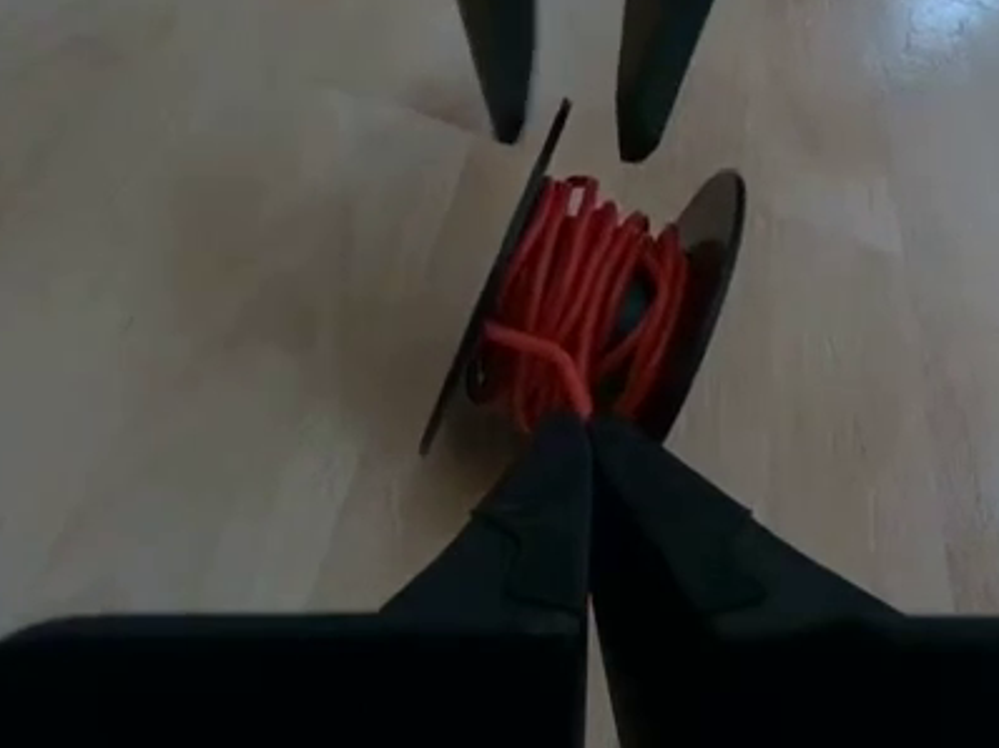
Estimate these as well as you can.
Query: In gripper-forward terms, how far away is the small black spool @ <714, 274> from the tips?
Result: 3.8 centimeters
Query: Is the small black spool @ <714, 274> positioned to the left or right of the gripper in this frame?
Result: Right
